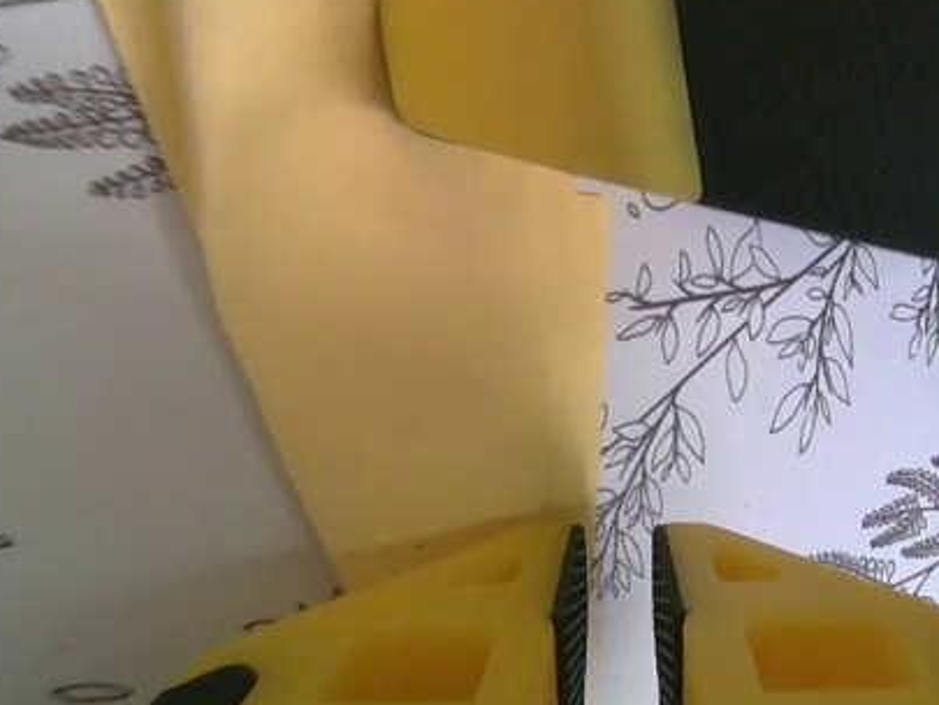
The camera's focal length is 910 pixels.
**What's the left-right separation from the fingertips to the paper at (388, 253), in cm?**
left 2

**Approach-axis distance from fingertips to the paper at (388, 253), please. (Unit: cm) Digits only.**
1

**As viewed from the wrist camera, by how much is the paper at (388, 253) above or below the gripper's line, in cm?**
up 3

